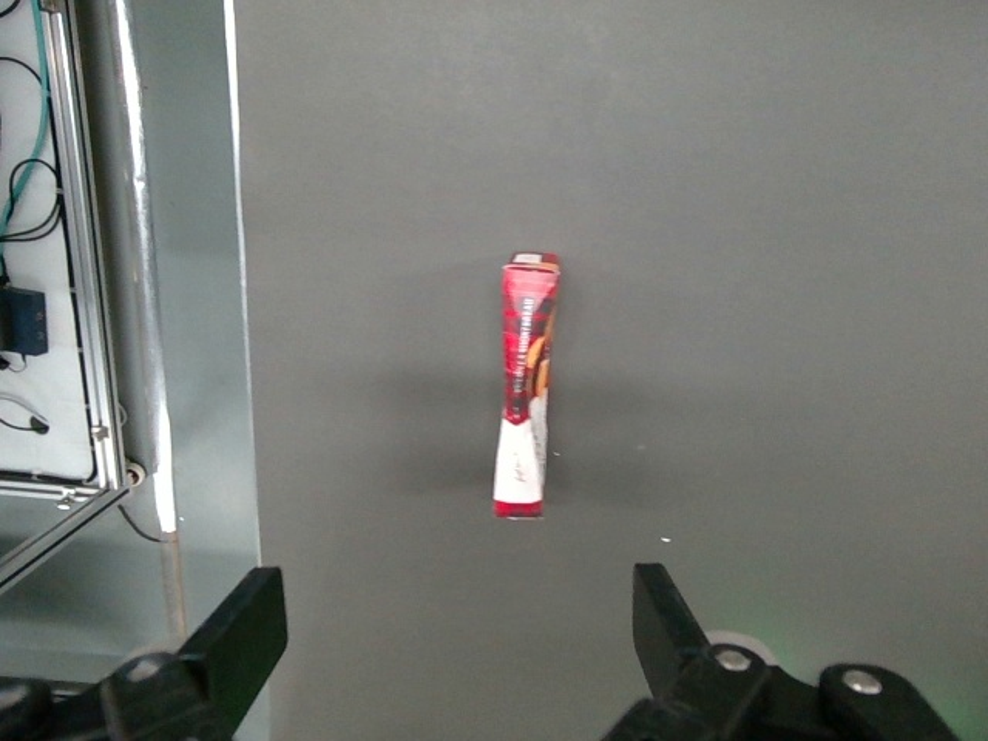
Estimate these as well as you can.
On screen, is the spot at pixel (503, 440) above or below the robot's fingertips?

Above

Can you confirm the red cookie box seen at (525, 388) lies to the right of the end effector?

Yes

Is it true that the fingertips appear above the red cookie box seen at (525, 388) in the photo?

No

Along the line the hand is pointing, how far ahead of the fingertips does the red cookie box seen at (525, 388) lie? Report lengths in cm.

Roughly 30.8 cm

